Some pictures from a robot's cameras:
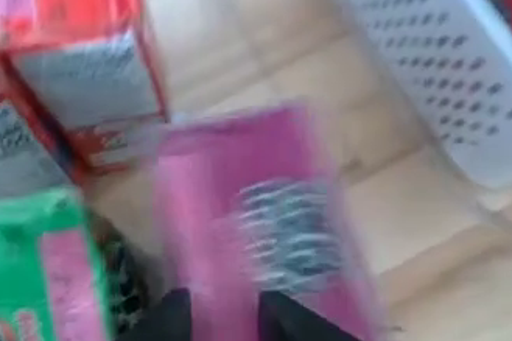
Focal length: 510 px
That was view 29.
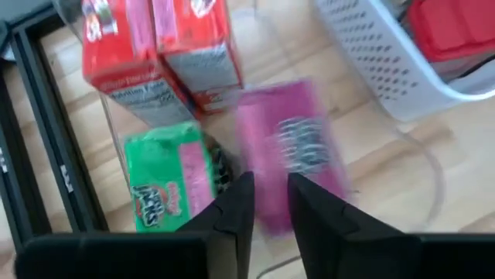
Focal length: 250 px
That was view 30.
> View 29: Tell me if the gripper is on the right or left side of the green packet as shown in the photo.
Right
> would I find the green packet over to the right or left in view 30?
Left
